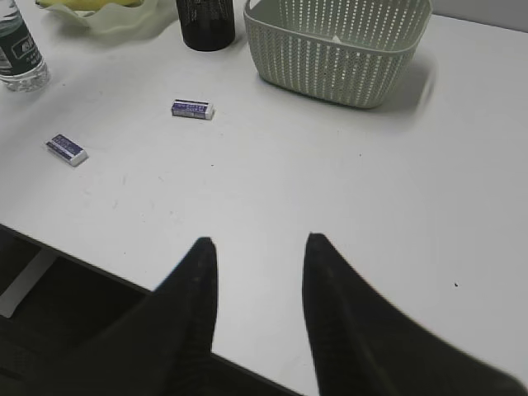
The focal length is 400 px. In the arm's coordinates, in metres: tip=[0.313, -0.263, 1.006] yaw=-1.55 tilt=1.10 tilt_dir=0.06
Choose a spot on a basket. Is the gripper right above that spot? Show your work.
Basket: pixel (338, 49)
Where the gripper would land: below the image
Offset right in the image ≈ 0.078 m
Offset up in the image ≈ 0.321 m
Image right, in the arm's axes = (cos(yaw), sin(yaw)) = (cos(-1.55), sin(-1.55)) = (0.021, -1.000)
Image up, in the arm's axes = (-sin(yaw), cos(yaw)) = (1.000, 0.021)
Move = offset right * image right + offset up * image up = 0.078 * (0.021, -1.000) + 0.321 * (1.000, 0.021) = (0.323, -0.071) m
Goal = tip + move = (0.313, -0.263) + (0.323, -0.071) = (0.636, -0.334) m
Distance to move = sqrt(0.323^2 + (-0.071)^2) = 0.331 m
Lined up (within 0.02 m)? 0.331 >= 0.02, so no
